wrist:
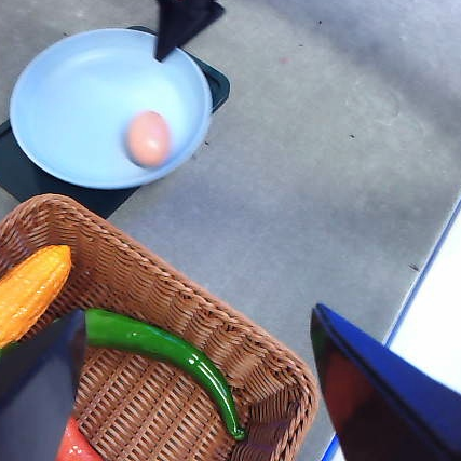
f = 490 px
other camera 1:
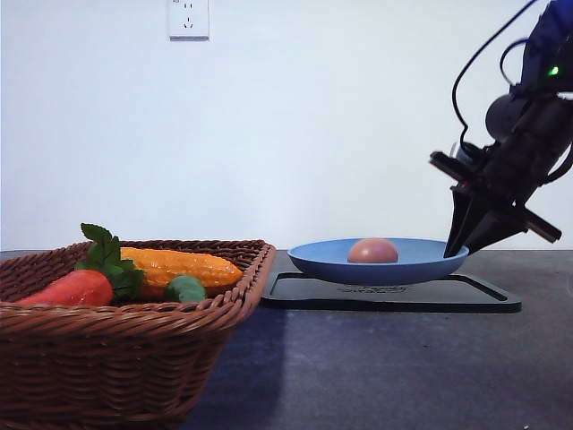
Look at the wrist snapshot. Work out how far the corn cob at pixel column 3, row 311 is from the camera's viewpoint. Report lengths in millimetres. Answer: 394
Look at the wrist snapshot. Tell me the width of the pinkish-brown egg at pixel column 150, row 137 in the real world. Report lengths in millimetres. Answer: 49
